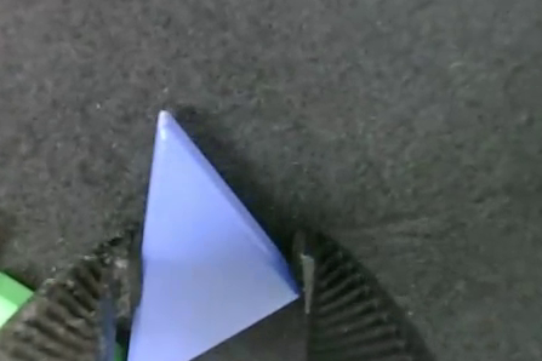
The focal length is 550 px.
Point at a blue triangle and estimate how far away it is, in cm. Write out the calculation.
Position in the image: (217, 276)
Opposite edges: (142, 252), (287, 271)
Size in pixels = sqrt((287 - 142)^2 + (271 - 252)^2) = 146 px
True size: about 3.0 cm
Depth = focal length * true size / size in pixels = 550 * 3.0 / 146 = 11.3 cm
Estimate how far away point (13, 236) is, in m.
0.117
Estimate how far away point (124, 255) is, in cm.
11.0
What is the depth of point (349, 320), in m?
0.096
